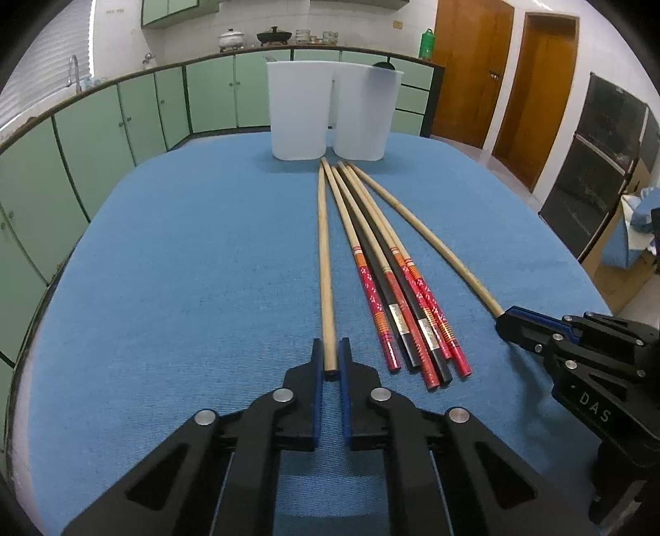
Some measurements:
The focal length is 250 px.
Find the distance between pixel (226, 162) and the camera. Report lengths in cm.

Approx. 27.9cm

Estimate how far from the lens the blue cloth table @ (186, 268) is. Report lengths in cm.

Approx. 16.5cm

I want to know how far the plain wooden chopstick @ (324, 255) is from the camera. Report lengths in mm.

Approx. 175mm

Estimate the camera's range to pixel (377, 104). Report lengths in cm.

Approx. 22.7cm

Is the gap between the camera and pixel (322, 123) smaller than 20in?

Yep

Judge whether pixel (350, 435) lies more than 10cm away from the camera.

Nope

